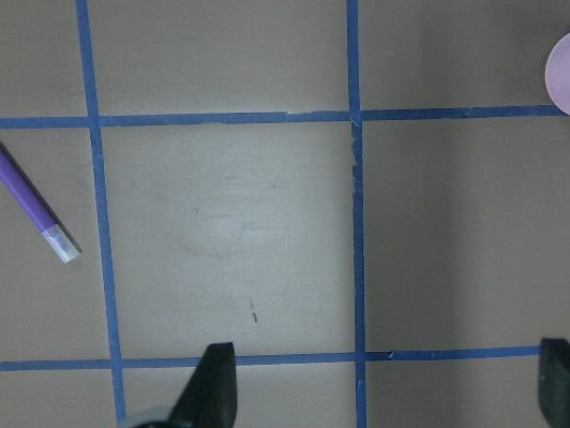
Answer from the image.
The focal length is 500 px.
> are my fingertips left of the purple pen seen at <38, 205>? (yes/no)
no
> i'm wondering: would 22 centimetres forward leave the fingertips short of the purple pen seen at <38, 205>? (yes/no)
yes
